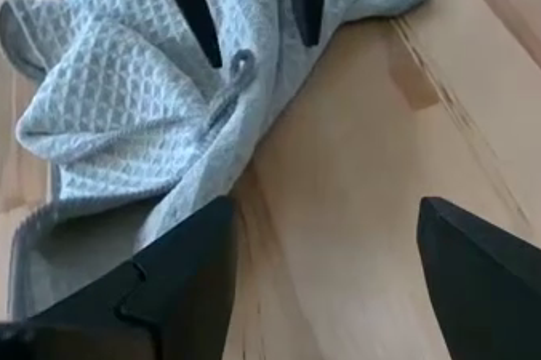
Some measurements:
fingertips → the grey waffle-weave towel @ <146, 122>: 14.1 cm
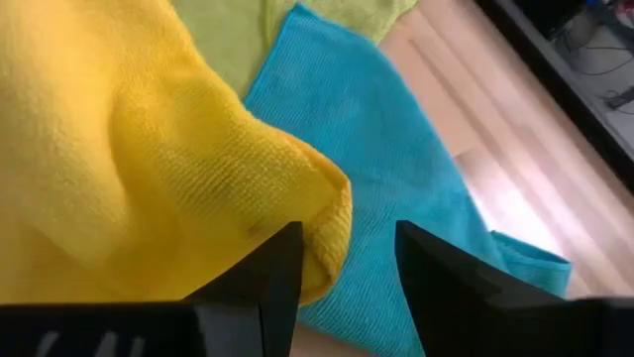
fingertips → the yellow towel @ <153, 181>: 8.8 cm
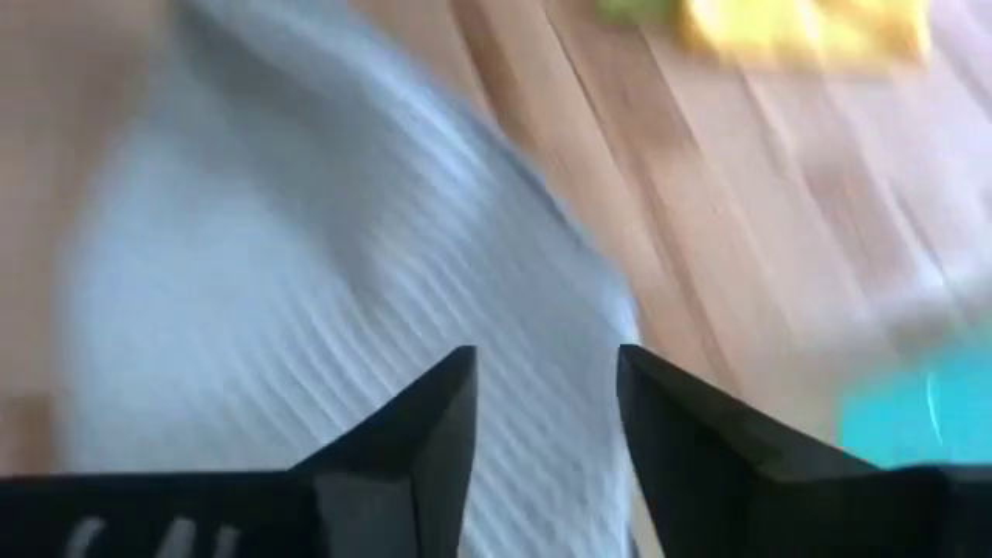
fingertips → the yellow towel @ <831, 33>: 27.5 cm
